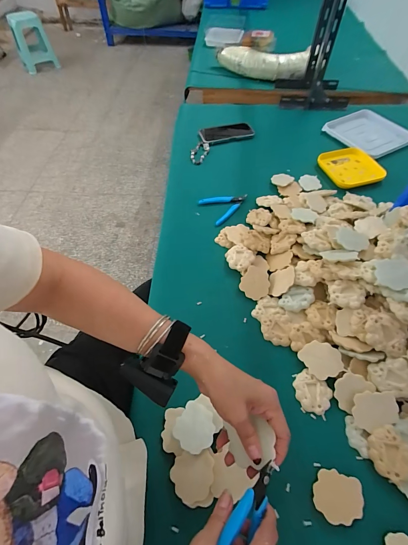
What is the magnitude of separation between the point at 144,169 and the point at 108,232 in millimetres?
596

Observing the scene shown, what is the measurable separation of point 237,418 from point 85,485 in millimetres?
148

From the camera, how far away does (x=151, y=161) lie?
1977 mm

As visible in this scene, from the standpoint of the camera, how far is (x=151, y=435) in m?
0.42

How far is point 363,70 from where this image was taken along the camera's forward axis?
122.2 cm

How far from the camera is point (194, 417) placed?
41.3cm

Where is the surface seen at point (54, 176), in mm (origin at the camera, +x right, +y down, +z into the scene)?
(-1022, -654, 1905)

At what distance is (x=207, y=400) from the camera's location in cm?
44.1

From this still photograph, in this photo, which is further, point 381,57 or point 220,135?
point 381,57

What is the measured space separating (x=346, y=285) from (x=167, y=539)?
44.6cm

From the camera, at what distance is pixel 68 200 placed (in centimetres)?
177.4

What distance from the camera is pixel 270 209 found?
0.67 metres

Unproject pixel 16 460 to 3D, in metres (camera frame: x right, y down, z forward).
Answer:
(-0.097, 0.097, 0.144)

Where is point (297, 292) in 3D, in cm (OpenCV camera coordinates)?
(17.9, 3.9, 53.2)

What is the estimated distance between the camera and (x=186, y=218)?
680mm

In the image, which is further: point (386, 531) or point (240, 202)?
point (240, 202)

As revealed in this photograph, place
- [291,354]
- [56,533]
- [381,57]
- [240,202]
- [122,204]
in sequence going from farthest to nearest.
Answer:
[122,204]
[381,57]
[240,202]
[291,354]
[56,533]

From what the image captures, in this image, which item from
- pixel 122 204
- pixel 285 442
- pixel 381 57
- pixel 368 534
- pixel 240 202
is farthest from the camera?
pixel 122 204

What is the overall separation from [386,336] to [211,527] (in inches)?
13.86

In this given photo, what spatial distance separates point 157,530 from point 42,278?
0.33 meters

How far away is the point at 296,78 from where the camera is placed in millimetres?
1084

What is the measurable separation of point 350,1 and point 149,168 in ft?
4.79

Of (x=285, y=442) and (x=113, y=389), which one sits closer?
(x=285, y=442)
